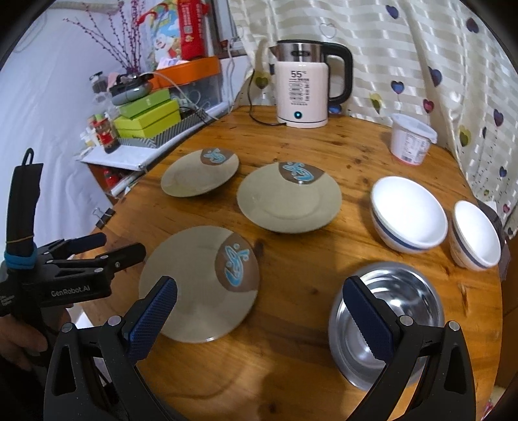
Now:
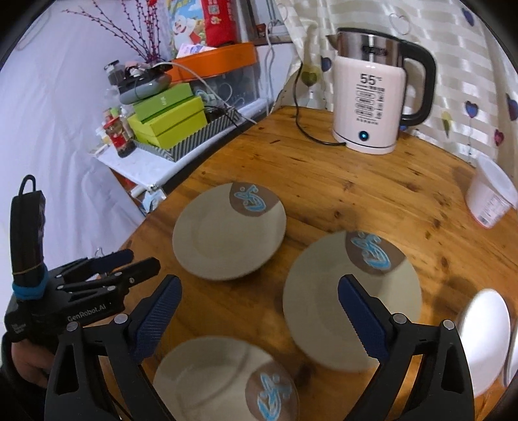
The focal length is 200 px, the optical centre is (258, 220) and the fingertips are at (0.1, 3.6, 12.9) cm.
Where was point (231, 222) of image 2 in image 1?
[201, 171]
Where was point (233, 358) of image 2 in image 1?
[204, 244]
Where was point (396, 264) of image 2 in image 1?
[317, 176]
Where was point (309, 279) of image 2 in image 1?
[255, 191]
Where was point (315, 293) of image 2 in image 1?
[259, 196]
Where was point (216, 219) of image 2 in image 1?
[191, 170]
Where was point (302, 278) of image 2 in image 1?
[250, 191]
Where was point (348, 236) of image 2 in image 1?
[280, 164]
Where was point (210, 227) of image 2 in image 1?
[187, 175]
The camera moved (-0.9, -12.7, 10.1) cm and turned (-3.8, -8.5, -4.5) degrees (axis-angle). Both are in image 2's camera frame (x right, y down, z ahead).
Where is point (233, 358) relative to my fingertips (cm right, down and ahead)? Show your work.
Same point in image 1: (204, 244)
Lens distortion: too large to triangulate
Depth by eye ≈ 15.6 cm
Right of the camera ≈ -2.4 cm
Down from the camera ≈ 13.1 cm
From the fingertips = (right, down, depth) - fingertips = (-2.4, 13.1, 15.6) - (0.1, 3.6, 12.9) = (-2.5, 9.5, 2.7) cm
Between the fingers? no
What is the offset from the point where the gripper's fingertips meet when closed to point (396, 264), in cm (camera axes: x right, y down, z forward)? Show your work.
Same point in image 1: (317, 176)
Lens distortion: too large to triangulate
Depth by eye ≈ 17.7 cm
Right of the camera ≈ 15.1 cm
Down from the camera ≈ 4.8 cm
From the fingertips = (right, down, depth) - fingertips = (15.1, 4.8, 17.7) - (0.1, 3.6, 12.9) = (15.0, 1.2, 4.8) cm
Between the fingers? no
